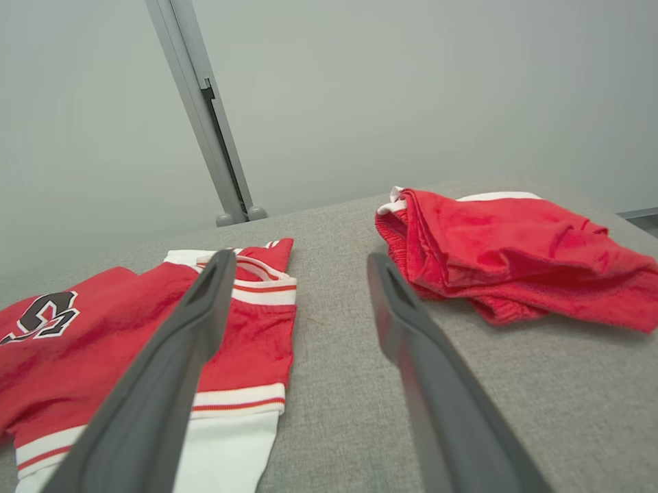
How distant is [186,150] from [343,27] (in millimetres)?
349

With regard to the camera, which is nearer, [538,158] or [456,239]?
[456,239]

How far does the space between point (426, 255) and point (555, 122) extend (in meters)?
0.61

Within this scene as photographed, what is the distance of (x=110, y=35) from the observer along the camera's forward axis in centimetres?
49.7

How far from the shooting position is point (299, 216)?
1.342ft

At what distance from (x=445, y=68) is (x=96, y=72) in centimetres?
59.6

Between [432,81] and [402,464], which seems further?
[432,81]

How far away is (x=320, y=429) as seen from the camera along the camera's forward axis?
182 millimetres

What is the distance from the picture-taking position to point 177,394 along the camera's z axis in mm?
64

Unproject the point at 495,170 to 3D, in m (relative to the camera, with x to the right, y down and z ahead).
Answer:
(0.339, -0.155, 0.702)

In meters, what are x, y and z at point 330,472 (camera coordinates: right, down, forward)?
(0.000, 0.112, 0.165)

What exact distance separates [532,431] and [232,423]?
156 mm

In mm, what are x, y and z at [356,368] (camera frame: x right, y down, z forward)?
(16, 76, 210)

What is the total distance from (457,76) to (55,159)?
0.76 m

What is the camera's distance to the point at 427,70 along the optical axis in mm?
585

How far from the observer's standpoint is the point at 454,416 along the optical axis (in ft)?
0.21

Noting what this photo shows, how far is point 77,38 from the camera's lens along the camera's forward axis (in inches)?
19.41

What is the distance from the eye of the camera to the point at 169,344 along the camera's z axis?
0.230ft

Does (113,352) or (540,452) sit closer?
(540,452)

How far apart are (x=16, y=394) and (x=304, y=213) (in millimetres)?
311

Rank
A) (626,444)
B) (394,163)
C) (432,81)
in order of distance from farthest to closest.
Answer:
(394,163) > (432,81) > (626,444)

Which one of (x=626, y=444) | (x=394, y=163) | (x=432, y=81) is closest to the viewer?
(x=626, y=444)

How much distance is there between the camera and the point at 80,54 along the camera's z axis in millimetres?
505
